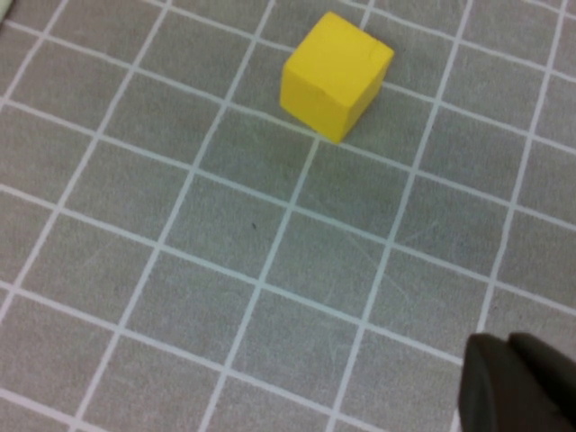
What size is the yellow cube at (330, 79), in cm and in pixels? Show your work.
Physical size ~ 4.9 cm
Opposite edges: (301, 122), (363, 32)
Apparent size = sqrt((363 - 301)**2 + (122 - 32)**2) = 109 px
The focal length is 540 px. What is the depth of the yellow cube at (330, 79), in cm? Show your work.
Distance = focal length * physical size / apparent size = 540 * 4.9 / 109 = 24.3 cm
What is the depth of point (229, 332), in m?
0.235
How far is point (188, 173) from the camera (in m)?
0.256
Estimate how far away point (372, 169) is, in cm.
26.2
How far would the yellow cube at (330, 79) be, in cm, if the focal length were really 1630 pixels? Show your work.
Distance = focal length * physical size / apparent size = 1630 * 4.9 / 109 = 73.3 cm
